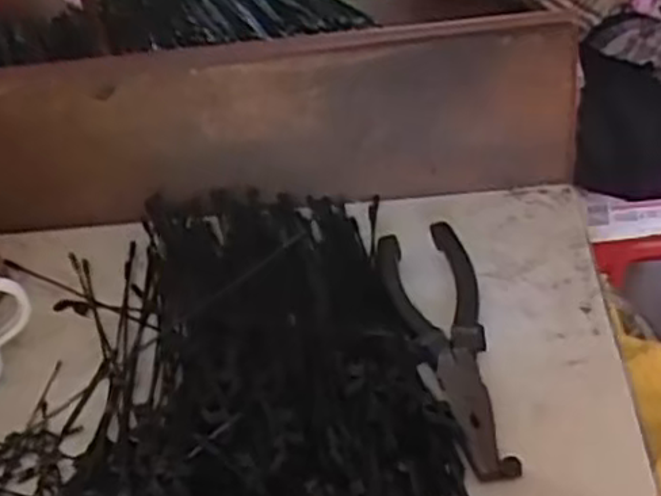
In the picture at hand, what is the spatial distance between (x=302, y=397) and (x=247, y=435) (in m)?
0.032

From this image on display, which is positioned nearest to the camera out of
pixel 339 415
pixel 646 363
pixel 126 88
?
pixel 339 415

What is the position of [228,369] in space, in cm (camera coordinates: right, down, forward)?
(-5.2, 6.2, 45.2)

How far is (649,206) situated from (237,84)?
0.599m

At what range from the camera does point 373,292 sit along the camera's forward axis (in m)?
0.503

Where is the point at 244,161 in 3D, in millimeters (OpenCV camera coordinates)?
(-57, -57, 585)

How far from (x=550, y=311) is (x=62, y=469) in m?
0.270

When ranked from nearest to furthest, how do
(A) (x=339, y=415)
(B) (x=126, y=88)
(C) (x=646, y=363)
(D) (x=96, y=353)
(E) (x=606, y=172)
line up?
(A) (x=339, y=415) → (D) (x=96, y=353) → (B) (x=126, y=88) → (C) (x=646, y=363) → (E) (x=606, y=172)

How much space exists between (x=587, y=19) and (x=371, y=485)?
1.843 ft

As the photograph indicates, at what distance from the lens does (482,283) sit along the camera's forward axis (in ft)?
1.663

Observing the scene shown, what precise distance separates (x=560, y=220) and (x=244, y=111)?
0.214 metres

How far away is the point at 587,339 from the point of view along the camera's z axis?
45.9cm

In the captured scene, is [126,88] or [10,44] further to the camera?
[10,44]

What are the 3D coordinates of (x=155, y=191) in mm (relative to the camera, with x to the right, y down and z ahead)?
(-119, -38, 600)

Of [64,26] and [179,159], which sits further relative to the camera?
[64,26]

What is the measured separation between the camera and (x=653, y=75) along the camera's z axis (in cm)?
87.6

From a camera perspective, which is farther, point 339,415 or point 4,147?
point 4,147

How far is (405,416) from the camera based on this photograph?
0.413 metres

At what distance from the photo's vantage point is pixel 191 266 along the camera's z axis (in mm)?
549

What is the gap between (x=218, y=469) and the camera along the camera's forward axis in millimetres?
406

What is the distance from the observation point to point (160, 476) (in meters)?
0.413

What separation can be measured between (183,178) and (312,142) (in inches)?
3.58

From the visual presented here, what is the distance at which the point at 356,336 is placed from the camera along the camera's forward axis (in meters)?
0.460
